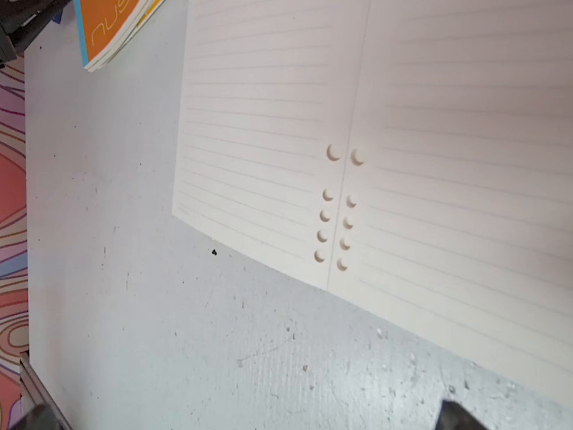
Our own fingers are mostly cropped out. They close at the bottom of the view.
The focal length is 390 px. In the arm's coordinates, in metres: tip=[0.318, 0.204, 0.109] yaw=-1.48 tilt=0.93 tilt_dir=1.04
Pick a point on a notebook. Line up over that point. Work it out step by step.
Notebook: pixel (501, 118)
Going straight down, the gripper lands at: (427, 341)
Offset right in the image ≈ 0.028 m
Offset up in the image ≈ 0.081 m
Image right, in the arm's axes = (cos(yaw), sin(yaw)) = (cos(-1.48), sin(-1.48)) = (0.091, -0.996)
Image up, in the arm's axes = (-sin(yaw), cos(yaw)) = (0.996, 0.091)
Move = offset right * image right + offset up * image up = 0.028 * (0.091, -0.996) + 0.081 * (0.996, 0.091) = (0.083, -0.021) m
Target = tip + move = (0.318, 0.204) + (0.083, -0.021) = (0.401, 0.183) m
Length of the move = sqrt(0.083^2 + (-0.021)^2) = 0.086 m
Lined up before moving (within 0.02 m)? 0.086 >= 0.02, so no
